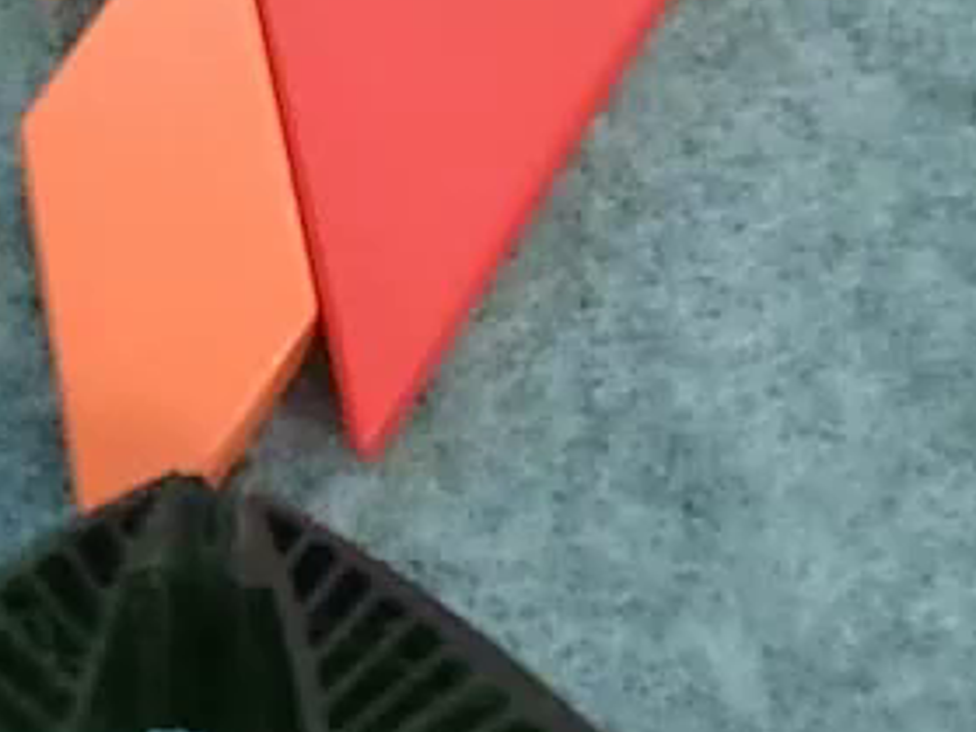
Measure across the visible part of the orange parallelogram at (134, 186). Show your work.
Actual size: about 2.5 cm
Edge pixels: (28, 206), (289, 157)
Size in the image = sqrt((289 - 28)^2 + (206 - 157)^2) = 266 px
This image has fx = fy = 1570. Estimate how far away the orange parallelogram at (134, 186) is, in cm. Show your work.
Distance = focal length * actual size / size in the image = 1570 * 2.5 / 266 = 14.8 cm
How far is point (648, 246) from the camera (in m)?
0.151
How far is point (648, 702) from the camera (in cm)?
13.9
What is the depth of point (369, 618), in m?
0.107
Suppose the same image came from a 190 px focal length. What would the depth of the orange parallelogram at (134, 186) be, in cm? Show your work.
Distance = focal length * actual size / size in the image = 190 * 2.5 / 266 = 1.8 cm
